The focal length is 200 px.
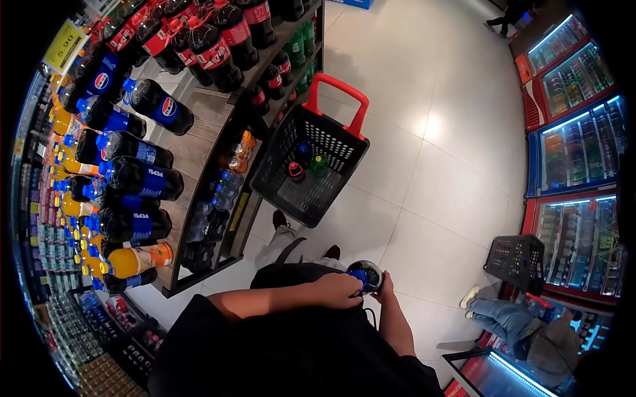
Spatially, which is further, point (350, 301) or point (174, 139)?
point (174, 139)

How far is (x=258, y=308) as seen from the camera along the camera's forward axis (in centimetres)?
31.2

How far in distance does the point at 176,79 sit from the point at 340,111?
4.169 ft

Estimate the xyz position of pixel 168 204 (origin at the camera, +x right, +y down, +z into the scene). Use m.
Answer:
(-0.534, 0.013, 0.558)

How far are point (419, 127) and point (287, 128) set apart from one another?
3.635ft

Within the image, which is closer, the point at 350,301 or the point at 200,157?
the point at 350,301

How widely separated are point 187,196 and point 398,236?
53.19 inches

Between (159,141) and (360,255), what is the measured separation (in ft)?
4.42

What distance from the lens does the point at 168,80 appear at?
0.50 metres

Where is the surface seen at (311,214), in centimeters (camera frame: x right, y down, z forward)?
(-7.5, 8.8, 130.8)

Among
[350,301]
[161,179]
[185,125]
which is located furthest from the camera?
[185,125]

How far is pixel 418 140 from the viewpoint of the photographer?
56.36 inches

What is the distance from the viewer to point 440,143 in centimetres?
145.0

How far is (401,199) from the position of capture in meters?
1.41

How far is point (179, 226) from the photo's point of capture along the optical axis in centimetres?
54.9

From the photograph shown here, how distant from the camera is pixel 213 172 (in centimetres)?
78.4

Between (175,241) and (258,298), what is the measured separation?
1.444ft

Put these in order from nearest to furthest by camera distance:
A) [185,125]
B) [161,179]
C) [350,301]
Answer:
1. [350,301]
2. [161,179]
3. [185,125]

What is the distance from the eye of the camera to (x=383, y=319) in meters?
0.50

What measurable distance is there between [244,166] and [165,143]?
1.309ft

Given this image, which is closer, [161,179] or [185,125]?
[161,179]

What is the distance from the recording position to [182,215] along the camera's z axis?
0.55 metres

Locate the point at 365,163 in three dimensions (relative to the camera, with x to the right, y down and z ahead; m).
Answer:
(0.304, -0.262, 1.406)
